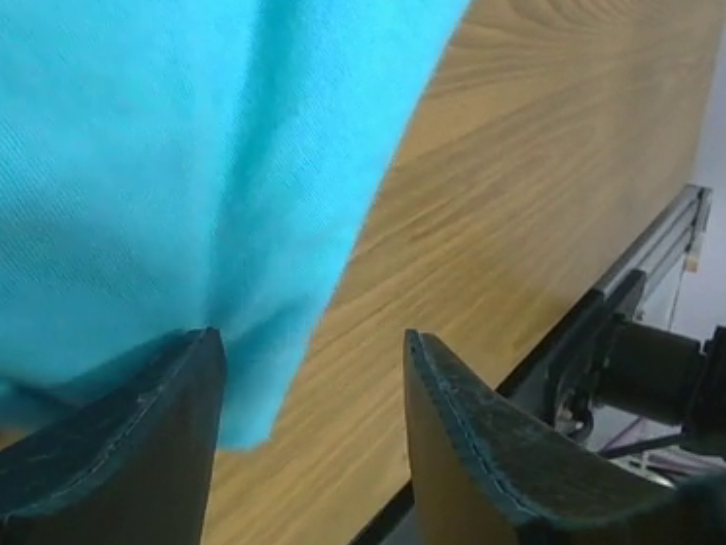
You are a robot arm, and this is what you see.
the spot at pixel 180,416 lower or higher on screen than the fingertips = lower
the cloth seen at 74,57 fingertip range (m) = 0.07
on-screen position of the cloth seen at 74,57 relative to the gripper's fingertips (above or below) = above
